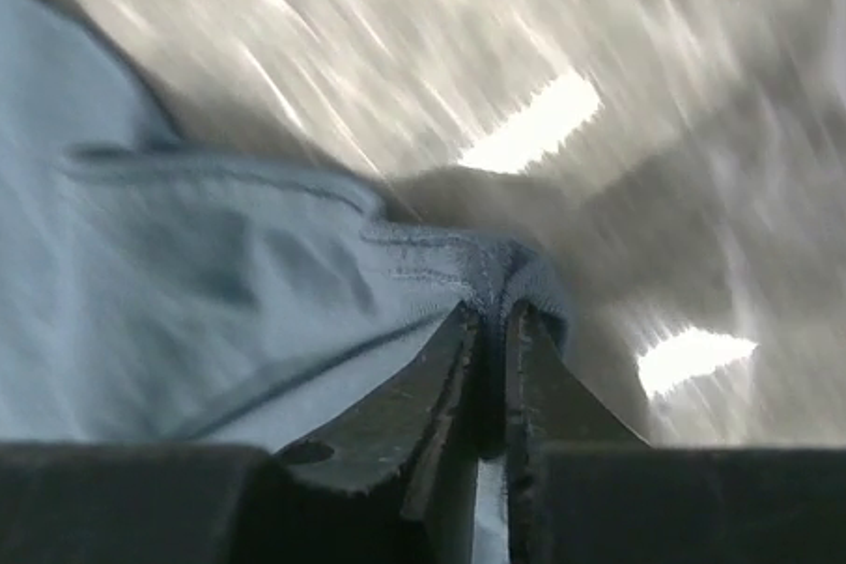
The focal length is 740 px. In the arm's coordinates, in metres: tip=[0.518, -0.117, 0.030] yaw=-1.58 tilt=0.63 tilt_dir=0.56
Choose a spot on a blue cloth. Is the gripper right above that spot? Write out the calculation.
Blue cloth: at (124, 284)
Going straight down, the gripper lands at: (519, 293)
Gap right in the image ≈ -0.113 m
Gap up in the image ≈ -0.014 m
Image right, in the arm's axes = (cos(yaw), sin(yaw)) = (cos(-1.58), sin(-1.58)) = (-0.009, -1.000)
Image up, in the arm's axes = (-sin(yaw), cos(yaw)) = (1.000, -0.009)
Move = gap right × image right + gap up × image up = -0.113 × (-0.009, -1.000) + (-0.014) × (1.000, -0.009) = (-0.013, 0.113) m
New position = tip + move = (0.518, -0.117) + (-0.013, 0.113) = (0.505, -0.004) m
Length of the move = √((-0.013)² + 0.113²) = 0.114 m
Lined up (within 0.02 m)? 0.114 ≥ 0.02, so no
